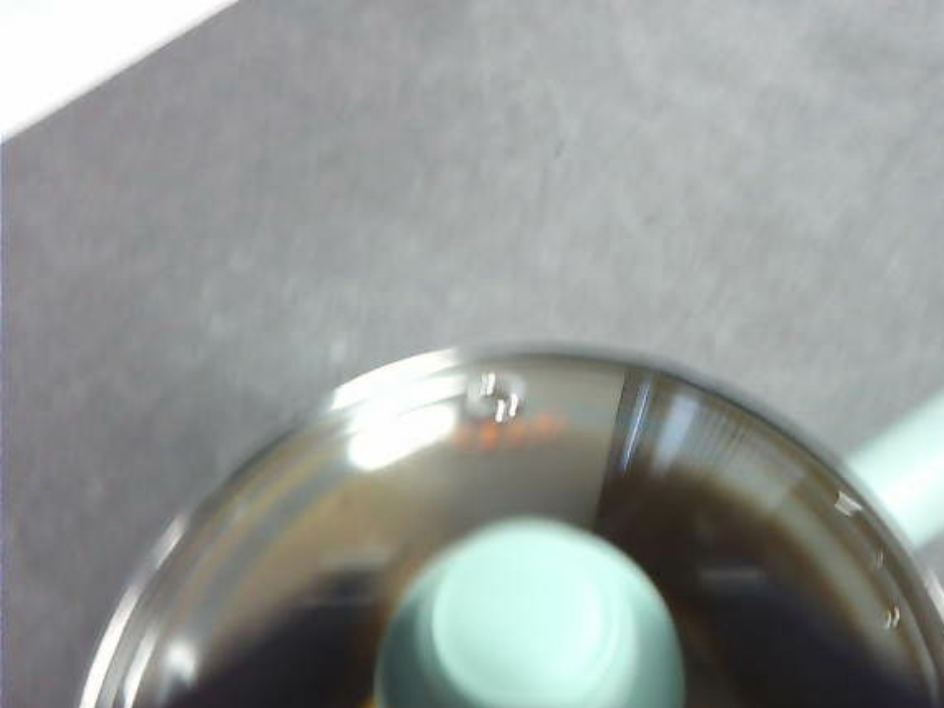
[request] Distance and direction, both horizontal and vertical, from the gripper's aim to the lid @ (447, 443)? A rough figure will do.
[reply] left 0.02 m, up 0.00 m
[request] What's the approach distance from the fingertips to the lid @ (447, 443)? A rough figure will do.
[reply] approximately 0.05 m
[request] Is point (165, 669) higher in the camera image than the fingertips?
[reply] no
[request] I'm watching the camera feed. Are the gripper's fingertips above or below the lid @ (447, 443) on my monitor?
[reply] below
